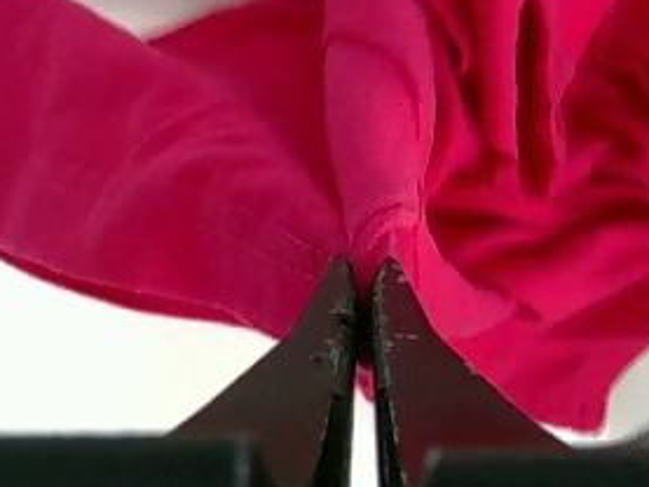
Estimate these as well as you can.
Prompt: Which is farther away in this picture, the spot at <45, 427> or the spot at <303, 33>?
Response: spot at <45, 427>

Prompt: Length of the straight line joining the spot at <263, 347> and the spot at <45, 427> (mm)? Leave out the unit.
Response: 100

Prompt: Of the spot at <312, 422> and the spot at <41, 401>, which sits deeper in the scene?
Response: spot at <41, 401>

